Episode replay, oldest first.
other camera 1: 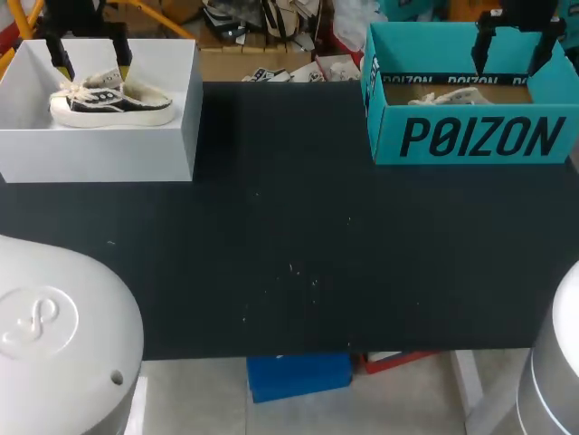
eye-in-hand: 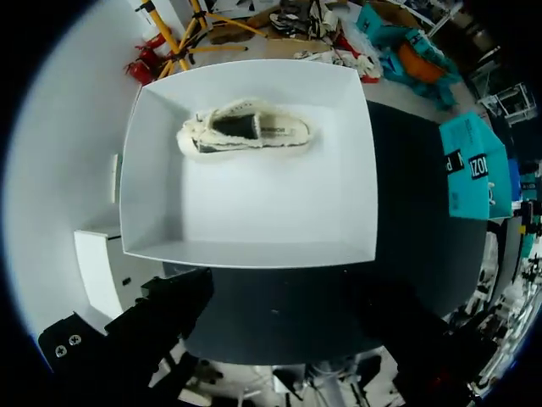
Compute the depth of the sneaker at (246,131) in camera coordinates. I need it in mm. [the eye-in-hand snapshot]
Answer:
284 millimeters
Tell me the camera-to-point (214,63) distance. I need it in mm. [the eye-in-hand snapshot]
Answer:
1145 millimeters
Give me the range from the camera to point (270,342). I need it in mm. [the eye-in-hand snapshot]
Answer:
349 millimeters
